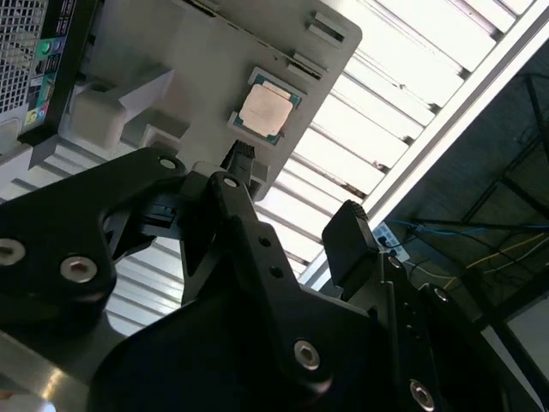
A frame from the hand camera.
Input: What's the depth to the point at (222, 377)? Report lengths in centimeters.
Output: 6.1
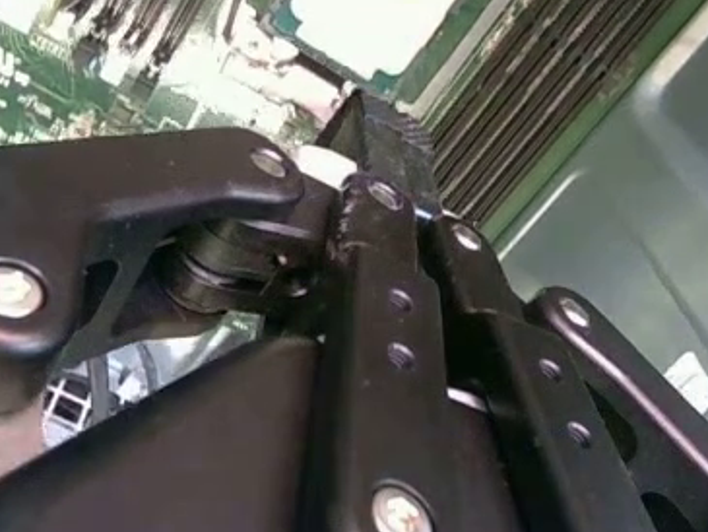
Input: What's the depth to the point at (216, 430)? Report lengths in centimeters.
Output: 7.5
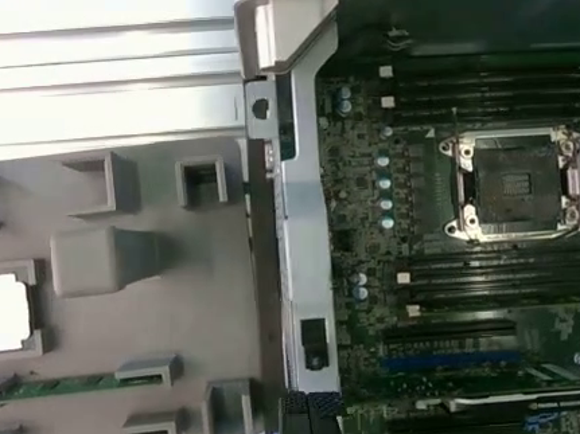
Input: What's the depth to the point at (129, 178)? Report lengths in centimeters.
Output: 35.5
